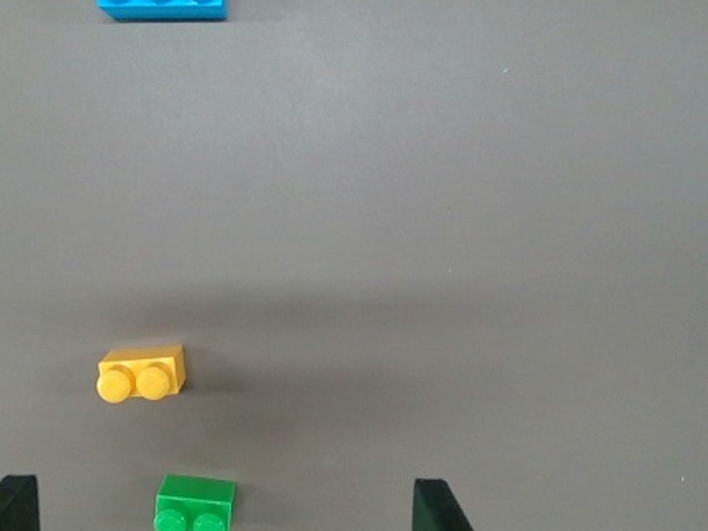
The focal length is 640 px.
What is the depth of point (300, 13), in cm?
50.6
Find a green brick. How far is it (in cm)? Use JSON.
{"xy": [195, 510], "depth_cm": 52.2}
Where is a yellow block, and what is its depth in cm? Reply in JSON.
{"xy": [141, 374], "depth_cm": 49.5}
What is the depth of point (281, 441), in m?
0.556
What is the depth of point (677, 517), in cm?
55.6
